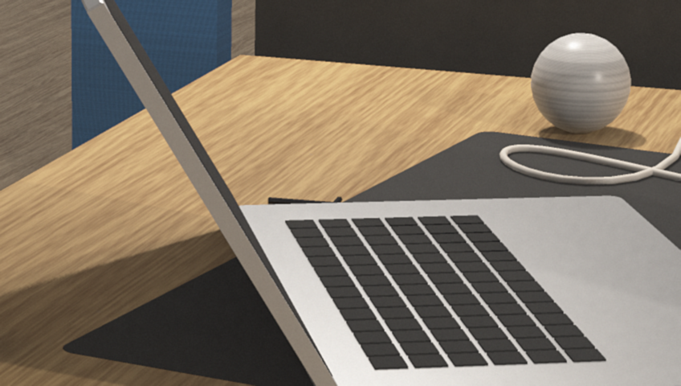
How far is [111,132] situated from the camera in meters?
1.688

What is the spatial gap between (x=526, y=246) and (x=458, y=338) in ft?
0.577

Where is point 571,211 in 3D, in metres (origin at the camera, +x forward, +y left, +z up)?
(1.466, -0.133, -0.010)

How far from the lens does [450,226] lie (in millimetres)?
1425

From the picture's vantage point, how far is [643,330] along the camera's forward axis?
1.247 meters

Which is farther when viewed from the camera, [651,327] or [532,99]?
[532,99]

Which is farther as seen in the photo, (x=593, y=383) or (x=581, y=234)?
(x=581, y=234)

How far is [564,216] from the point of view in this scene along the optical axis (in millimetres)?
1454

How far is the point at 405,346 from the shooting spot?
1212 millimetres

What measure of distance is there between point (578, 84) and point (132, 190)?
0.322 m

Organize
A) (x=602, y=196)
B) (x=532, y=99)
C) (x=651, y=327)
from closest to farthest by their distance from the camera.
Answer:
(x=651, y=327) → (x=602, y=196) → (x=532, y=99)

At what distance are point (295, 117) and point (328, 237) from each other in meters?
0.353

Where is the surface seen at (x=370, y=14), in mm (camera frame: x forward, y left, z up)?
(1983, -23, 139)

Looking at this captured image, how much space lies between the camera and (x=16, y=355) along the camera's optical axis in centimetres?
122.8

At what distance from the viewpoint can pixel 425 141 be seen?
1680 millimetres

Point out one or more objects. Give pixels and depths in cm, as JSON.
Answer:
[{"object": "laptop", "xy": [441, 274], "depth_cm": 133.1}]

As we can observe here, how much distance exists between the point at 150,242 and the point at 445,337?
0.850ft

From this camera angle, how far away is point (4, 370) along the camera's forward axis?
120.6 cm
